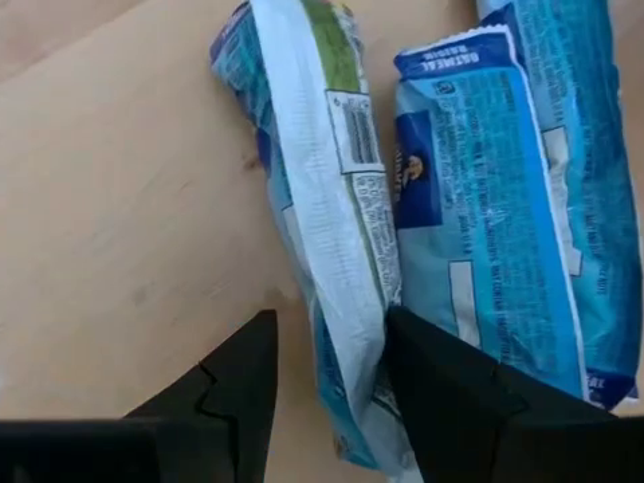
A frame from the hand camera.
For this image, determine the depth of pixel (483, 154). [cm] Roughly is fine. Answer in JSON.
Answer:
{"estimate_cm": 11}
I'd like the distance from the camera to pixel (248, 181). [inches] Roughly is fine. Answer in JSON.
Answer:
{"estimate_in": 5}
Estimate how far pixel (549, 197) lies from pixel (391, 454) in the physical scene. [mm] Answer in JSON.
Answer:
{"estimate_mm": 70}
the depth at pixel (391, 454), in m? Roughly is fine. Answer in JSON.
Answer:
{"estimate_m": 0.10}
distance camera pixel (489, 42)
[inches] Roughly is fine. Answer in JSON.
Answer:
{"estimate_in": 4}
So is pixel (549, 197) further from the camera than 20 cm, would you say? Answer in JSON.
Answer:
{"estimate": false}
